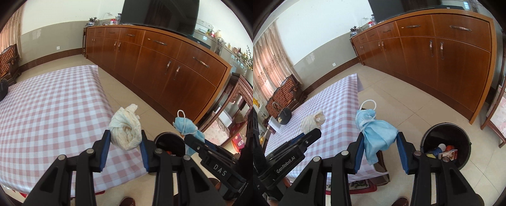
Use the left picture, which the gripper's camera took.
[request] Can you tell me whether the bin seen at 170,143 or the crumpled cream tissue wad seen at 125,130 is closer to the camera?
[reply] crumpled cream tissue wad
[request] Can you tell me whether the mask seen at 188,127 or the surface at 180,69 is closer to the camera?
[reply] mask seen at 188,127
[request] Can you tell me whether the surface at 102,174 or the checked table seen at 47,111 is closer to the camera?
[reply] surface at 102,174
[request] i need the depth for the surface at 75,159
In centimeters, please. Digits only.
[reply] 6.8
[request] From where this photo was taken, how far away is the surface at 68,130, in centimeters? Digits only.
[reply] 19.1
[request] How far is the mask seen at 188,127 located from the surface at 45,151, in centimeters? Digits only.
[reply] 28.0
